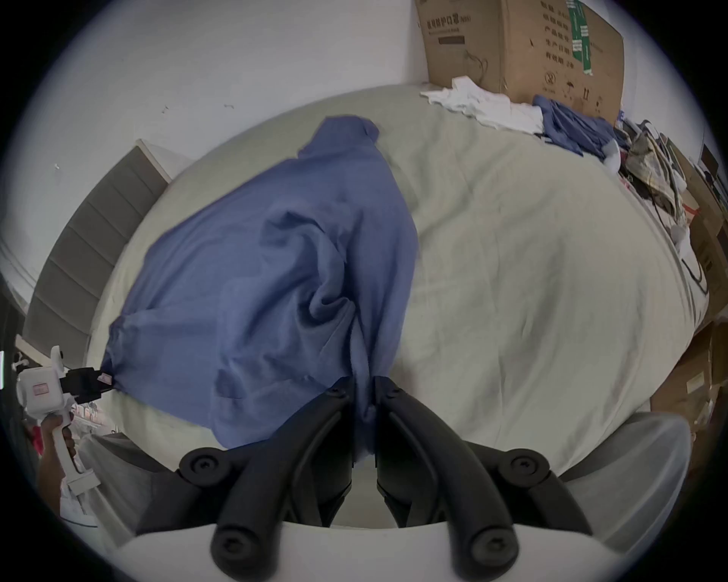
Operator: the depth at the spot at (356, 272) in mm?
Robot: 177 millimeters
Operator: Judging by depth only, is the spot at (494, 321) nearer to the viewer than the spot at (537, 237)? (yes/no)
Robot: Yes
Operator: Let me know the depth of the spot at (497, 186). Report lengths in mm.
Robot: 204 millimeters
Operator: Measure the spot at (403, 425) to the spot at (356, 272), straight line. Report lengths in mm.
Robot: 129 millimeters
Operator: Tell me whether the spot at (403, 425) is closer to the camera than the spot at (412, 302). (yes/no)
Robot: Yes
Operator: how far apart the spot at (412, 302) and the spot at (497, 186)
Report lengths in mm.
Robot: 185 millimeters
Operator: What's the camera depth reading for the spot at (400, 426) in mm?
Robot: 67 millimeters
